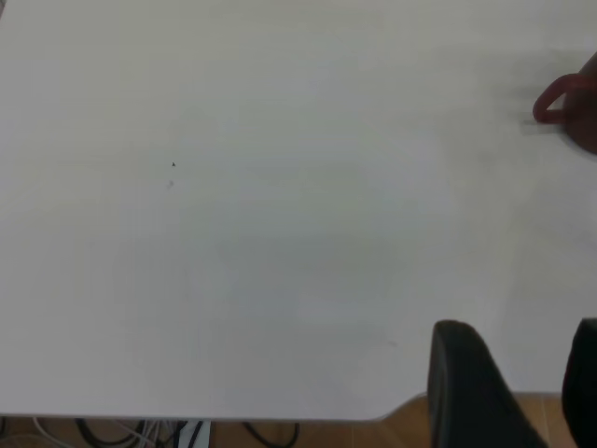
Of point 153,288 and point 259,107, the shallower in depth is point 153,288.
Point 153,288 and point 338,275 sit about 16.4 centimeters from each other.
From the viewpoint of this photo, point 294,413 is 45.5 centimeters away.
